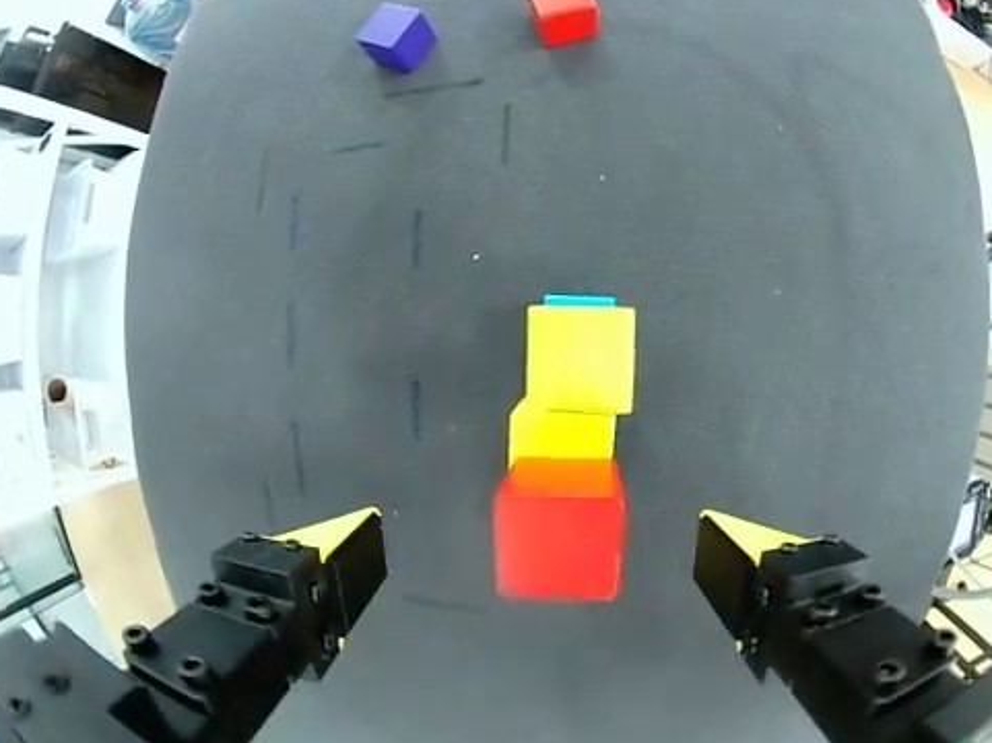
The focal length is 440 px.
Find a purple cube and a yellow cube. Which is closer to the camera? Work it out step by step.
Purple cube: at (397, 38), depth ~ 17.9 cm
Yellow cube: at (580, 347), depth ~ 12.2 cm
Depths: 12.2 < 17.9
Closer: yellow cube
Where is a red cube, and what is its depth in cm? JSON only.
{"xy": [561, 508], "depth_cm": 9.5}
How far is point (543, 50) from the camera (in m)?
0.202
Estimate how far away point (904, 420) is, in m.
0.192
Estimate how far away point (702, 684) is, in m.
0.216
